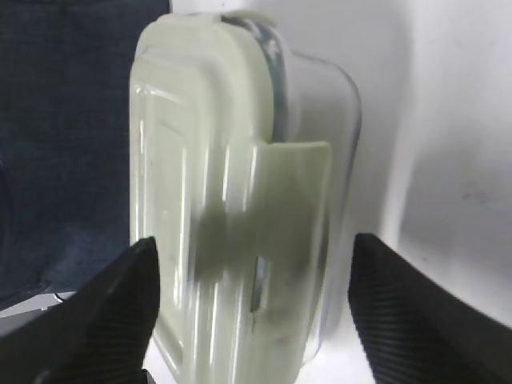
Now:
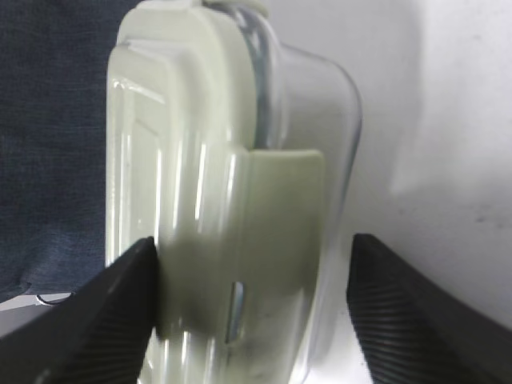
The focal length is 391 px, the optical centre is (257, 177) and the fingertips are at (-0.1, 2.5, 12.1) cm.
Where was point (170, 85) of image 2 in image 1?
[195, 90]
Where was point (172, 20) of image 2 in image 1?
[193, 32]
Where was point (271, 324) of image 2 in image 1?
[289, 295]
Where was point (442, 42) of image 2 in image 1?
[429, 43]
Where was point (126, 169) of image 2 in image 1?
[149, 166]
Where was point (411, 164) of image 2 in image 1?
[406, 152]
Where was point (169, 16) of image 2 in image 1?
[190, 29]
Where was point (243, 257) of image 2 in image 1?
[264, 235]
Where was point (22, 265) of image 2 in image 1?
[43, 263]
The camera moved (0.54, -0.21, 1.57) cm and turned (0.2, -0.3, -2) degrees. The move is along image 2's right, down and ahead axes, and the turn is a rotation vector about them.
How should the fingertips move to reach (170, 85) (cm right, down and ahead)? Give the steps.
Match in image 1: (195, 90)
Lens distortion: small
Corrected for the turn = (195, 90) rotated by (-0.2, 0.3, 2) degrees = (200, 89)
Parallax in x = 200 - 170 = 30 px
Pixels from centre = 200 - 257 = -57 px
Depth = (focal length × move right - pixels from centre × move ahead) / parallax = (391 × 0.54 - (-57) × 1.57) / 30 = (211.14 - (-89.49)) / 30 = 300.63 / 30 = 10.0 cm
Right of the camera = (x - centre x) × depth / focal length = (170 - 257) × 10.0 / 391 = -2.2 cm
Down from the camera = (y - centre y) × depth / focal length = (85 - 177) × 10.0 / 391 = -2.4 cm
Offset = (right, down, depth) - fingertips = (-2.2, -2.4, 10.0) - (-0.1, 2.5, 12.1) = (-2.1, -4.9, -2.1) cm
If I closed now, would that point be between the fingertips? no
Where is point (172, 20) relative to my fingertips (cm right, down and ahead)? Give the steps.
Match in image 1: (193, 32)
Lens distortion: small
Corrected for the turn = (193, 32) rotated by (-0.2, 0.3, 2) degrees = (200, 32)
Parallax in x = 200 - 172 = 28 px
Pixels from centre = 200 - 257 = -57 px
Depth = (focal length × move right - pixels from centre × move ahead) / parallax = (391 × 0.54 - (-57) × 1.57) / 28 = (211.14 - (-89.49)) / 28 = 300.63 / 28 = 10.7 cm
Right of the camera = (x - centre x) × depth / focal length = (172 - 257) × 10.7 / 391 = -2.3 cm
Down from the camera = (y - centre y) × depth / focal length = (20 - 177) × 10.7 / 391 = -4.3 cm
Offset = (right, down, depth) - fingertips = (-2.3, -4.3, 10.7) - (-0.1, 2.5, 12.1) = (-2.2, -6.8, -1.4) cm
If I closed now, would that point be between the fingertips? no
